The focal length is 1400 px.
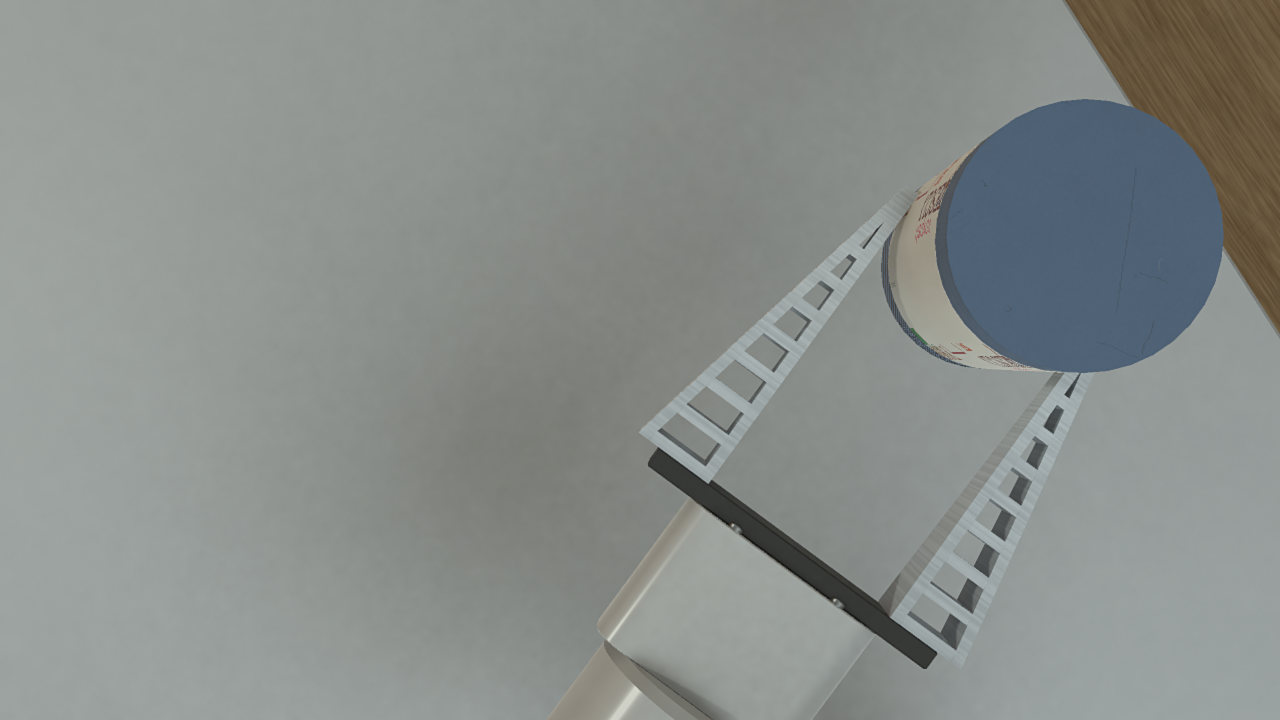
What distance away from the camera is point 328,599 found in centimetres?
61.4

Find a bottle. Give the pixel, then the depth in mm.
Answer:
(1058,244), 309 mm

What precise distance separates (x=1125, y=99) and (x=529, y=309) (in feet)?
0.91

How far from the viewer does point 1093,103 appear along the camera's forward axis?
308 mm

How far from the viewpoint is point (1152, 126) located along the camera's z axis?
0.31 m

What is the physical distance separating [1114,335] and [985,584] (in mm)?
96

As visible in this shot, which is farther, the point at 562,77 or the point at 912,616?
the point at 562,77

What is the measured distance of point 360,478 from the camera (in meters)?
0.62

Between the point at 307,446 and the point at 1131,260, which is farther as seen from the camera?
the point at 307,446

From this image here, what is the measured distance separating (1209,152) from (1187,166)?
1162mm

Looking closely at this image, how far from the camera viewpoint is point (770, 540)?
14.90 inches

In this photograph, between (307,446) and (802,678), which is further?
(307,446)

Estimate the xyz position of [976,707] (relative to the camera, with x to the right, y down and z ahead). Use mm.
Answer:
(143, 148, 595)

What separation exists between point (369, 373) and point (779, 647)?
0.980 ft

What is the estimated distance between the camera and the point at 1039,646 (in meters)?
0.59

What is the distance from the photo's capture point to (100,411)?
62.6 cm

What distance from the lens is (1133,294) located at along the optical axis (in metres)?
0.31

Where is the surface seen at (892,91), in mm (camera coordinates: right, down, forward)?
(111, -118, 617)
